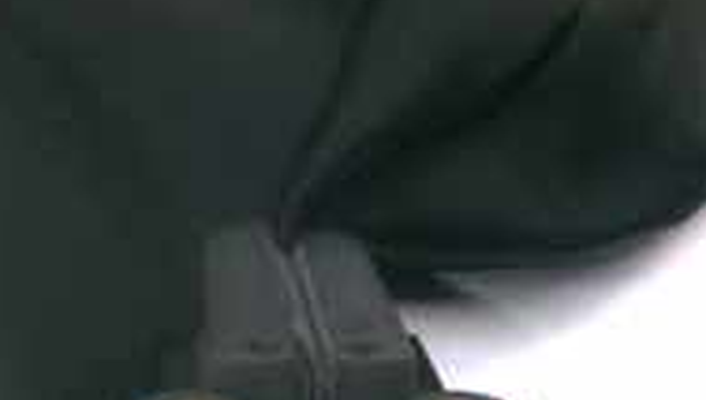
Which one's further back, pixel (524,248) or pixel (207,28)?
pixel (207,28)

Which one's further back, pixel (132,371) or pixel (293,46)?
pixel (293,46)

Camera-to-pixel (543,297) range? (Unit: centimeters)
10.5 cm

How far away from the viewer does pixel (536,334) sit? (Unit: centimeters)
10.3 cm

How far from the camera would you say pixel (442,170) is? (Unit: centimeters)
10.5 cm

